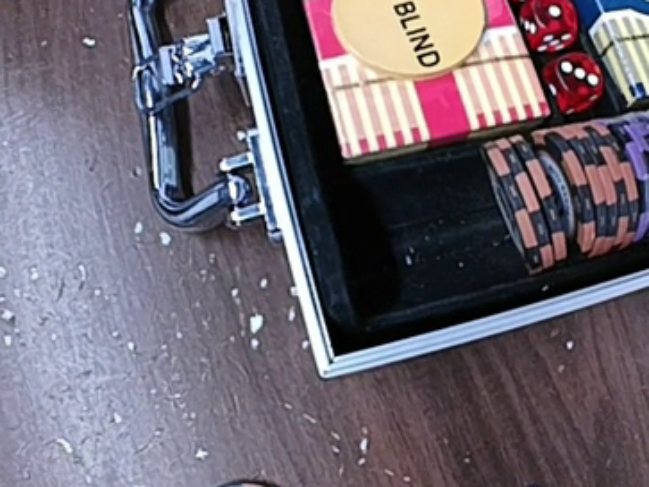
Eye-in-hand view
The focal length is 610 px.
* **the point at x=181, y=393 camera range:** 18.2 centimeters
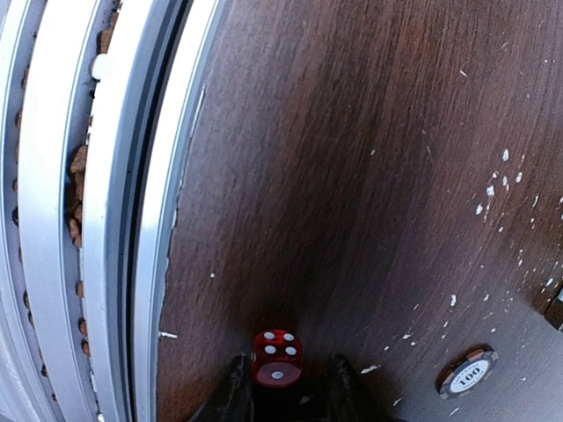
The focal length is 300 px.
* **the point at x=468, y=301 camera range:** 11.0 centimeters
